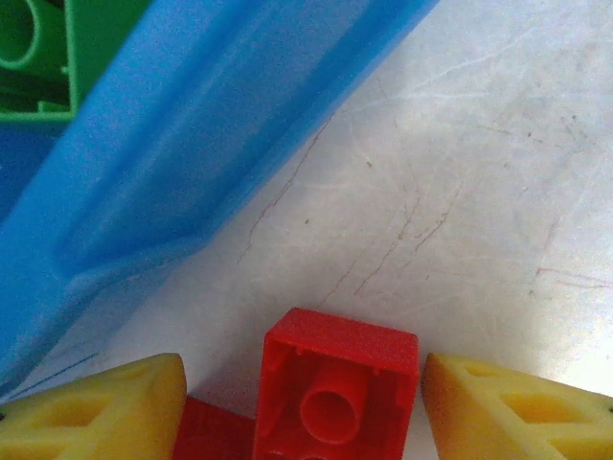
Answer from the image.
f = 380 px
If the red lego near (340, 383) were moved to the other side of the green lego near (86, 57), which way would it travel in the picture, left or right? Left.
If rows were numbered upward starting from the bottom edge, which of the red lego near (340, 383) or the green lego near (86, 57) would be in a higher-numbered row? The green lego.
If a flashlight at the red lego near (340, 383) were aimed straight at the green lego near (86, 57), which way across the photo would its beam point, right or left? Left.
